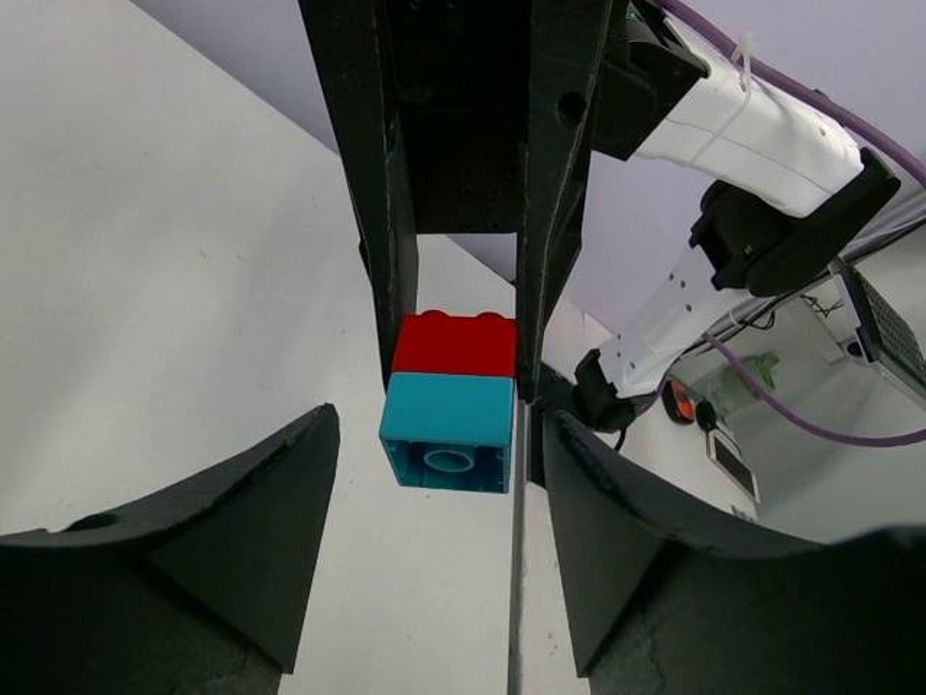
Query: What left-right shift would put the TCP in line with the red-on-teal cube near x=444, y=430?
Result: 0.2 centimeters right
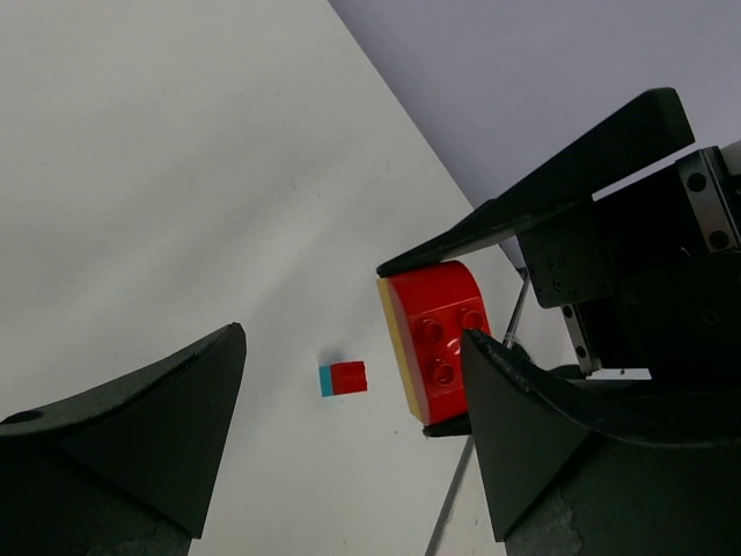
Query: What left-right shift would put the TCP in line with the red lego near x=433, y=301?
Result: 3.0 centimeters right
